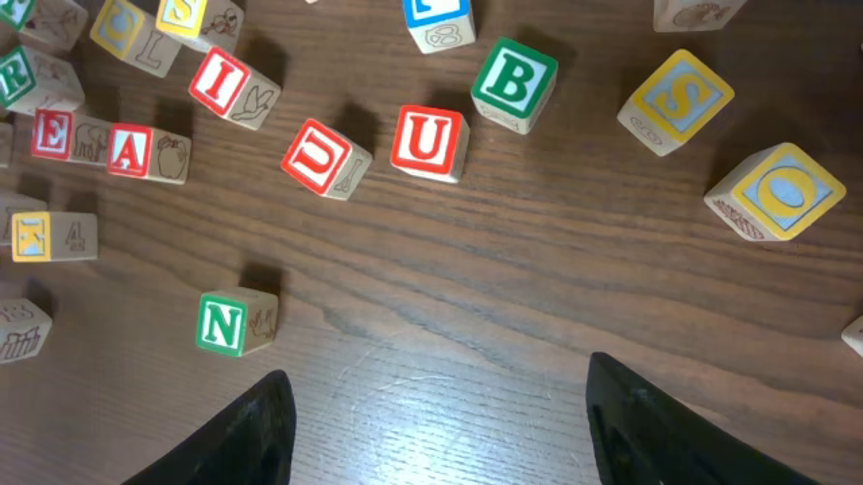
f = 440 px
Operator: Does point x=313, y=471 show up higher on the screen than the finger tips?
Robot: no
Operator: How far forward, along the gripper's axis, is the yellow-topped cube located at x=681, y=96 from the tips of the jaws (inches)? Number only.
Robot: 4.7
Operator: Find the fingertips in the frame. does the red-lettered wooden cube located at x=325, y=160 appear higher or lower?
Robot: higher
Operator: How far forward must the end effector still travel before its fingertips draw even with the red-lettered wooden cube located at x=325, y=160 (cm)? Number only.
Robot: 14.3
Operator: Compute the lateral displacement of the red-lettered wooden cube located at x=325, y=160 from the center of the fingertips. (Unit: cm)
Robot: left: 5.2
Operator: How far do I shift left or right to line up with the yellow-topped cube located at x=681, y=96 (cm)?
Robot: right: 10.5
